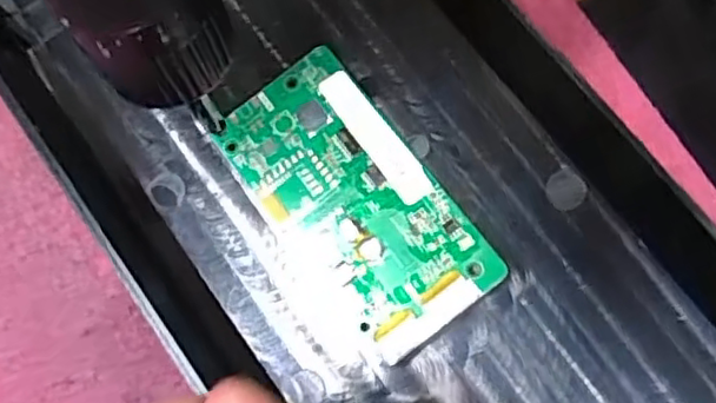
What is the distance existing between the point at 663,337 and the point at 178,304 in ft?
0.51

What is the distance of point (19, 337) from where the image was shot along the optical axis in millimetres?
250

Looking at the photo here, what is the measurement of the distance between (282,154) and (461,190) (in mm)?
58

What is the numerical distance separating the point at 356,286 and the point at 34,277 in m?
0.11

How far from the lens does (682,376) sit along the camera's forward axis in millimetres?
214

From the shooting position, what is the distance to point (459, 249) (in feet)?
0.74

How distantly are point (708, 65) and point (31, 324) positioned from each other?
14.50 inches

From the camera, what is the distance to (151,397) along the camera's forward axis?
23.9cm

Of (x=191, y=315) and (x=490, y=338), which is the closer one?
(x=490, y=338)

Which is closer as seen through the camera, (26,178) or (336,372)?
(336,372)

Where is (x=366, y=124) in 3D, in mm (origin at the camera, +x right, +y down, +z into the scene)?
(3, -24, 236)

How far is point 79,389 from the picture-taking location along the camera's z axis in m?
0.24

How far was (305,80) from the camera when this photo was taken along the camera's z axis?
24.2cm

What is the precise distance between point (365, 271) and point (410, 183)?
30 millimetres

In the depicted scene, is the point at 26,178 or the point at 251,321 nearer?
the point at 251,321

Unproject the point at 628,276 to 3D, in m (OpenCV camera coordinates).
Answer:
(0.081, 0.022, 0.224)

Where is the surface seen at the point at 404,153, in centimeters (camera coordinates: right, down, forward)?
(1.5, -1.5, 23.3)

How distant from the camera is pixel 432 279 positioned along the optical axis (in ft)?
0.73

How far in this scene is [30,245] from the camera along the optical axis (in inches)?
10.08

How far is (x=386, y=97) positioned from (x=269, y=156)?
43 mm

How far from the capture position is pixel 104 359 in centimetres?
24.5
